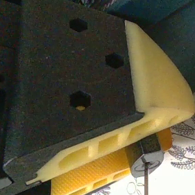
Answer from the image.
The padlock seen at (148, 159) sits 4 inches from the camera.
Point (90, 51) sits 3 inches from the camera.
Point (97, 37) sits 4 inches from the camera.
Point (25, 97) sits 3 inches from the camera.
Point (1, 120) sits 3 inches from the camera.
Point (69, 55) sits 3 inches from the camera.
